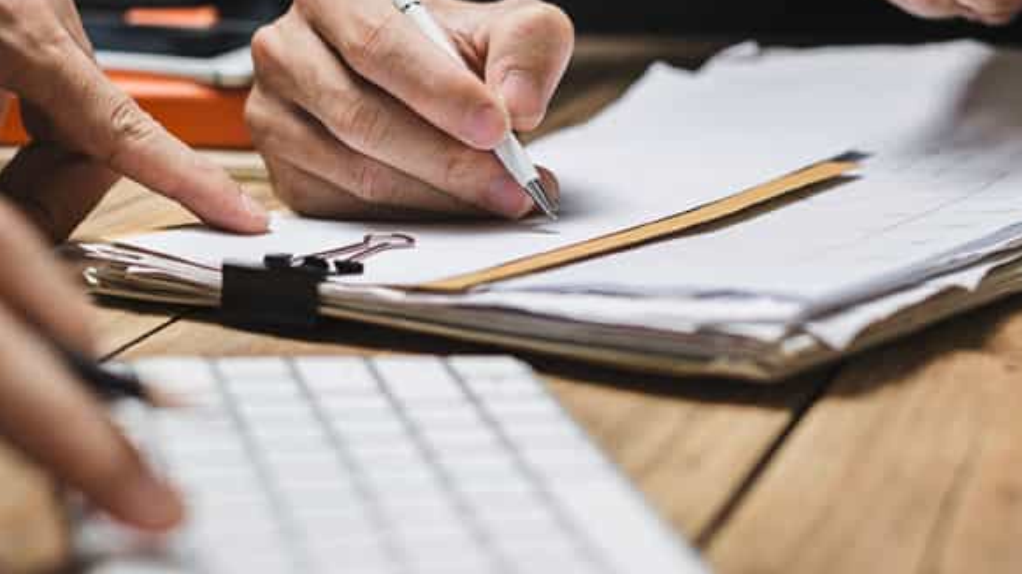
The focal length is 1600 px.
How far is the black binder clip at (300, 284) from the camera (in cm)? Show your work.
Opposite edges: (220, 283), (415, 244)
Real size ≈ 7.4 cm
Size in pixels = sqrt((415 - 220)^2 + (283 - 244)^2) = 199 px
Distance from the camera = focal length * real size / size in pixels = 1600 * 7.4 / 199 = 59.5 cm
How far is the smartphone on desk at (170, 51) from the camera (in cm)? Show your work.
Opposite edges: (92, 46), (250, 55)
Real size ≈ 9.1 cm
Size in pixels = sqrt((250 - 92)^2 + (55 - 46)^2) = 158 px
Distance from the camera = focal length * real size / size in pixels = 1600 * 9.1 / 158 = 92.2 cm
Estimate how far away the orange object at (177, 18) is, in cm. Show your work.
Opposite edges: (124, 18), (220, 16)
Real size ≈ 6.4 cm
Size in pixels = sqrt((220 - 124)^2 + (18 - 16)^2) = 96 px
Distance from the camera = focal length * real size / size in pixels = 1600 * 6.4 / 96 = 106.7 cm
